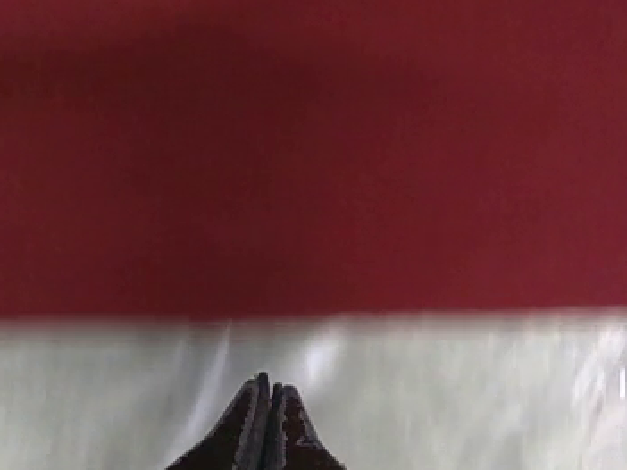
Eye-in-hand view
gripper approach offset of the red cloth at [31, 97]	4.7 centimetres
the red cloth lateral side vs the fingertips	left
